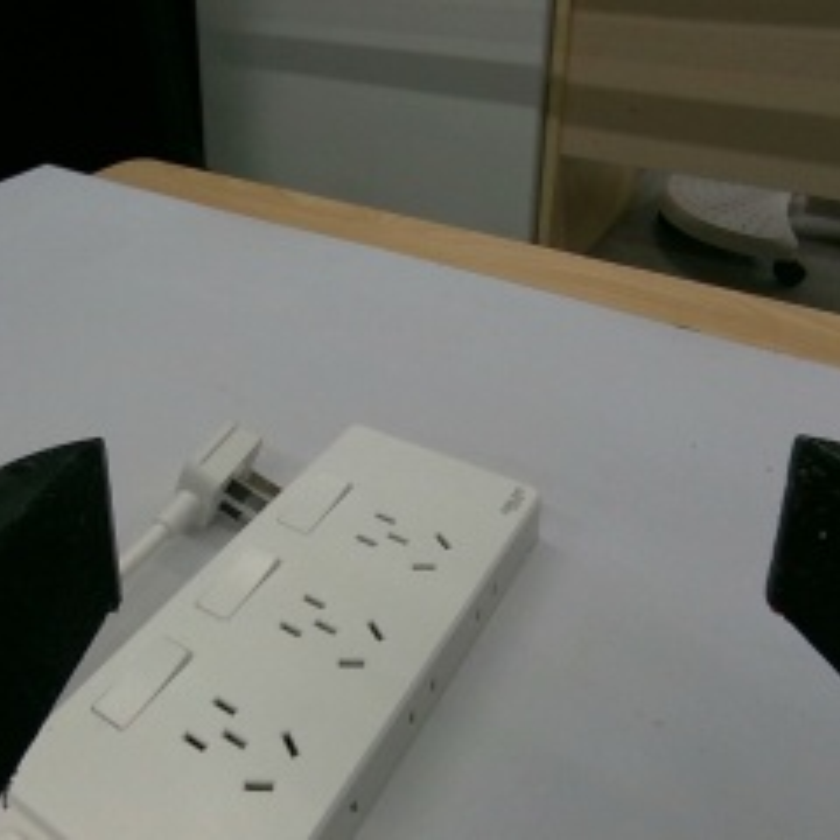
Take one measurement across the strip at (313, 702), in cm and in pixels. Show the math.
Physical span: about 8.8 cm
Opposite edges: (194, 580), (387, 778)
Span in the image = sqrt((387 - 194)^2 + (778 - 580)^2) = 277 px
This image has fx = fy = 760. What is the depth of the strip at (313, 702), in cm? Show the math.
Distance = focal length * physical span / span in the image = 760 * 8.8 / 277 = 24.1 cm
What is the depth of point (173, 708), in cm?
21.6
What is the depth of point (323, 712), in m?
0.214
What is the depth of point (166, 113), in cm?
155.2
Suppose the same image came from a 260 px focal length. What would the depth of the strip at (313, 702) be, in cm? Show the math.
Distance = focal length * physical span / span in the image = 260 * 8.8 / 277 = 8.3 cm
